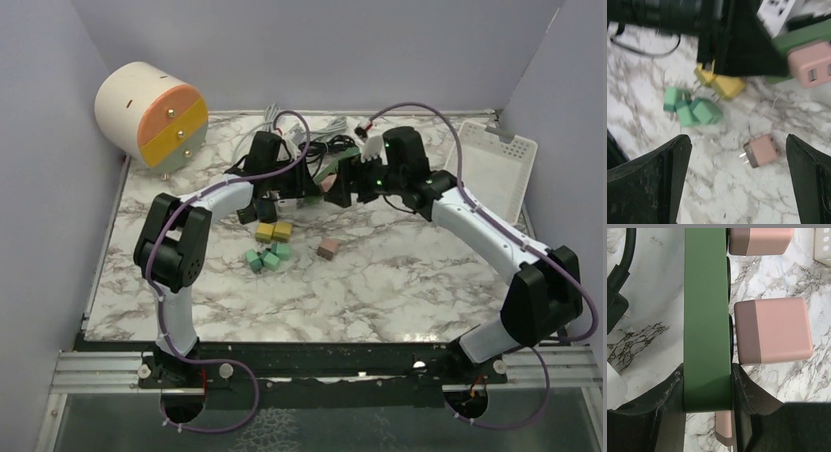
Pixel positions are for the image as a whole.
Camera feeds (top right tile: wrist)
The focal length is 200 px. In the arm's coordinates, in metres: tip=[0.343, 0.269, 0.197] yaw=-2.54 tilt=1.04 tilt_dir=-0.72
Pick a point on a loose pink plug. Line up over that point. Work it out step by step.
Loose pink plug: at (761, 150)
Spot straight below the gripper: (788, 136)
Offset right in the picture ~ -0.037 m
Offset up in the picture ~ -0.020 m
Picture right, in the arm's axes = (cos(yaw), sin(yaw)) = (cos(-2.54), sin(-2.54)) = (-0.824, -0.566)
Picture up, in the arm's axes = (-sin(yaw), cos(yaw)) = (0.566, -0.824)
Move = offset right * picture right + offset up * picture up = -0.037 * (-0.824, -0.566) + (-0.020) * (0.566, -0.824) = (0.019, 0.037) m
Target = tip + move = (0.343, 0.269) + (0.019, 0.037) = (0.362, 0.306) m
Length of the move = sqrt(0.019**2 + 0.037**2) = 0.042 m
Lined up before moving (within 0.02 m)? 0.042 >= 0.02, so no
